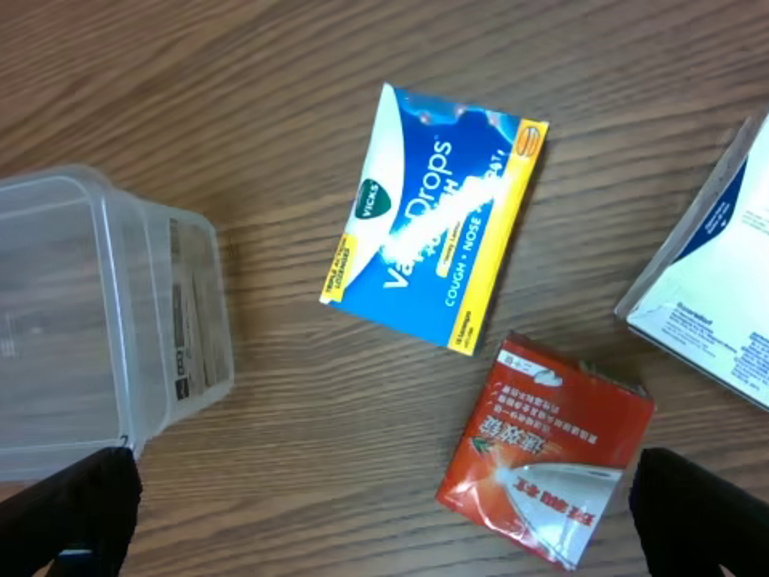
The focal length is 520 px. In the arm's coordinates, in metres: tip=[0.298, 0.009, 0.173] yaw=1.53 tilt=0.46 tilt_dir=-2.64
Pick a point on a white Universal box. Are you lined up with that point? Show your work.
White Universal box: at (761, 295)
Where the gripper would land: (463, 348)
Offset right in the picture ≈ 0.118 m
Offset up in the picture ≈ 0.028 m
Picture right, in the arm's axes = (cos(yaw), sin(yaw)) = (cos(1.53), sin(1.53)) = (0.041, 0.999)
Picture up, in the arm's axes = (-sin(yaw), cos(yaw)) = (-0.999, 0.041)
Move = offset right · picture right + offset up · picture up = 0.118 · (0.041, 0.999) + 0.028 · (-0.999, 0.041) = (-0.023, 0.119) m
New position = tip + move = (0.298, 0.009) + (-0.023, 0.119) = (0.275, 0.128) m
Length of the move = √((-0.023)² + 0.119²) = 0.121 m
Lined up (within 0.02 m)? 0.121 ≥ 0.02, so no
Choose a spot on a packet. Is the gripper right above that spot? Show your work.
Packet: at (548, 446)
Where the gripper would land: (463, 348)
Offset right in the picture ≈ 0.039 m
Offset up in the picture ≈ -0.042 m
Picture right, in the arm's axes = (cos(yaw), sin(yaw)) = (cos(1.53), sin(1.53)) = (0.041, 0.999)
Picture up, in the arm's axes = (-sin(yaw), cos(yaw)) = (-0.999, 0.041)
Move = offset right · picture right + offset up · picture up = 0.039 · (0.041, 0.999) + (-0.042) · (-0.999, 0.041) = (0.044, 0.037) m
New position = tip + move = (0.298, 0.009) + (0.044, 0.037) = (0.342, 0.046) m
Length of the move = √(0.044² + 0.037²) = 0.057 m
Lined up (within 0.02 m)? 0.057 ≥ 0.02, so no
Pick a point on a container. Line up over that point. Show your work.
Container: at (53, 351)
Where the gripper would land: (463, 348)
Offset right in the picture ≈ -0.277 m
Offset up in the picture ≈ -0.019 m
Picture right, in the arm's axes = (cos(yaw), sin(yaw)) = (cos(1.53), sin(1.53)) = (0.041, 0.999)
Picture up, in the arm's axes = (-sin(yaw), cos(yaw)) = (-0.999, 0.041)
Move = offset right · picture right + offset up · picture up = -0.277 · (0.041, 0.999) + (-0.019) · (-0.999, 0.041) = (0.008, -0.278) m
New position = tip + move = (0.298, 0.009) + (0.008, -0.278) = (0.306, -0.269) m
Length of the move = √(0.008² + (-0.278)²) = 0.278 m
Lined up before the move (within 0.02 m)? 0.278 ≥ 0.02, so no
